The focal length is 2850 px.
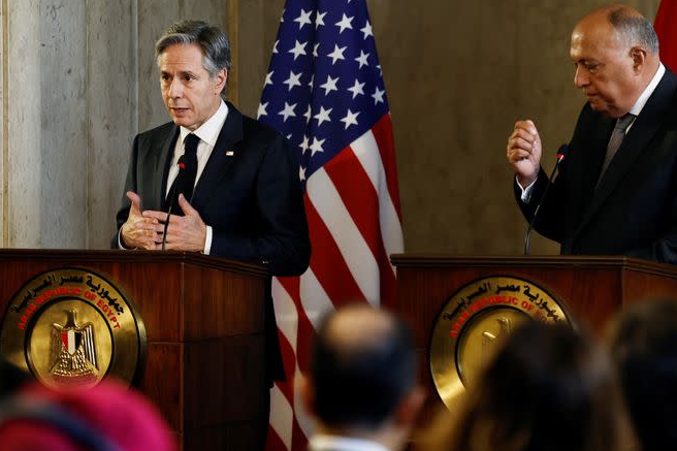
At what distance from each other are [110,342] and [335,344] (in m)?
4.63

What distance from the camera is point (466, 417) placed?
4.42m

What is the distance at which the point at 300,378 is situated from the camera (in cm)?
1367

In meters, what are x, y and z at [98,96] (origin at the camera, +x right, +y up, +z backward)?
(-1.21, 0.65, -14.38)

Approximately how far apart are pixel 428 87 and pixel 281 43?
1930 millimetres

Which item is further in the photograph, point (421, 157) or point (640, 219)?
point (421, 157)

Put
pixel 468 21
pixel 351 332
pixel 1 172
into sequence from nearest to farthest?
pixel 351 332 < pixel 1 172 < pixel 468 21

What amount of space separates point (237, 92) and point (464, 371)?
684 cm

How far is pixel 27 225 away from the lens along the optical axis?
43.3ft

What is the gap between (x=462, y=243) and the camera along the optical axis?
51.1 ft

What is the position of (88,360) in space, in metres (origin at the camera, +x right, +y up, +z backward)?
(-0.78, -0.42, -8.85)

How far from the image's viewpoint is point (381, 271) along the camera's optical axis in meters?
13.7

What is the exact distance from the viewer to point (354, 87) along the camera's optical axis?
13859 millimetres

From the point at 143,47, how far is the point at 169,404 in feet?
19.9

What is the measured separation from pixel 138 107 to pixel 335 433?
34.0ft

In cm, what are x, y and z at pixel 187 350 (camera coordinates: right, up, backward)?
(-47, -39, -892)

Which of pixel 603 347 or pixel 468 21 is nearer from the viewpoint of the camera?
pixel 603 347

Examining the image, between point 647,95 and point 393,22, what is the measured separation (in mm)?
5513

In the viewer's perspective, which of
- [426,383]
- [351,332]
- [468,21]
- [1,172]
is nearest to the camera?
[351,332]

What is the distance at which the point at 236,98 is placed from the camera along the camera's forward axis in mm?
15238

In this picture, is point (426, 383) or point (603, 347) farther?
point (426, 383)

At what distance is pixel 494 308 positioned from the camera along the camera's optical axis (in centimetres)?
856

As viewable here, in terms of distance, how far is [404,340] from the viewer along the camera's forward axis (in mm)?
4316
